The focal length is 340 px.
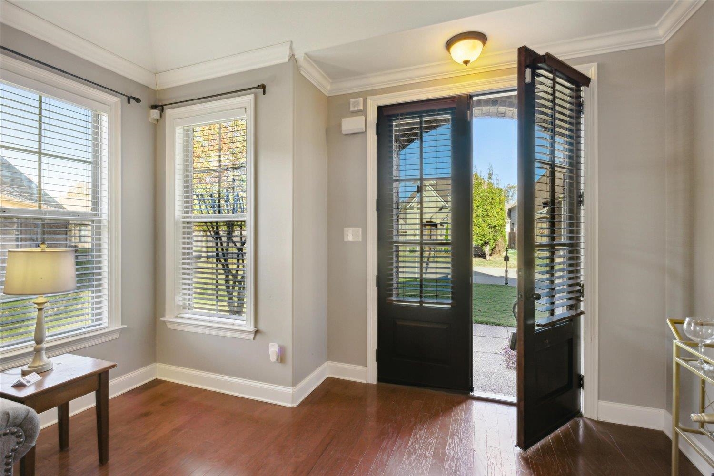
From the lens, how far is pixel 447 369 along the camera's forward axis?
2797mm

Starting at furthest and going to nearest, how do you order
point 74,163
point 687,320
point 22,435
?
point 74,163 > point 687,320 > point 22,435

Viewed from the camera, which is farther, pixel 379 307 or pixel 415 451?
pixel 379 307

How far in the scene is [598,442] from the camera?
2113 millimetres

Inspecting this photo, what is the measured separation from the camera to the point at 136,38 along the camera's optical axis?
106 inches

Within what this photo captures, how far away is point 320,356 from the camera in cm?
302

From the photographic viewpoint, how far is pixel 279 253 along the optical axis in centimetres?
262

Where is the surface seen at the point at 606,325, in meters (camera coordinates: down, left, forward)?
(0.61, -1.74, 2.35)

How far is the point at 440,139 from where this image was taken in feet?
9.17

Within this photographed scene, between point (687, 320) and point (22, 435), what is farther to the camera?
point (687, 320)

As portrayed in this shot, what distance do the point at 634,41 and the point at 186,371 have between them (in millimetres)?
4239

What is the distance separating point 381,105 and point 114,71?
2186mm

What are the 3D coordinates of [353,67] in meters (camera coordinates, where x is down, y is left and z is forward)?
(-1.41, 0.03, 2.79)

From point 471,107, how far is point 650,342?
6.95 feet

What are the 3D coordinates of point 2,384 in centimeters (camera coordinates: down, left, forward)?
(76, 184, 174)

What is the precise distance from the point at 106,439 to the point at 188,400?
76 cm

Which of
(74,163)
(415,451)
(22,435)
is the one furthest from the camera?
(74,163)

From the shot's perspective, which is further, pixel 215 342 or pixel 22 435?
pixel 215 342

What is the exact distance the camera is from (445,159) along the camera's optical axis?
2.78m

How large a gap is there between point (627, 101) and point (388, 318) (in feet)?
7.78

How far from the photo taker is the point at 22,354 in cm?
215

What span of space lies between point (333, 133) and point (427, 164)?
0.92 m

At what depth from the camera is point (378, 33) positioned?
2342 millimetres
